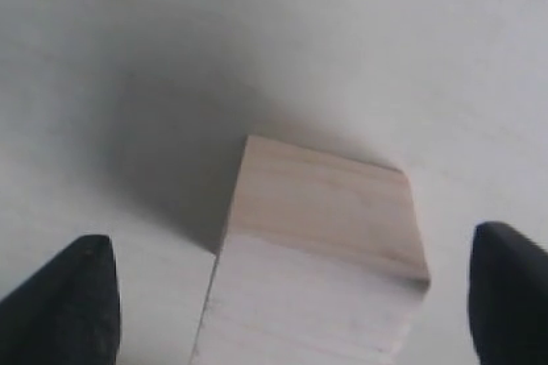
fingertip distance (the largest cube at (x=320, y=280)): 0.007m
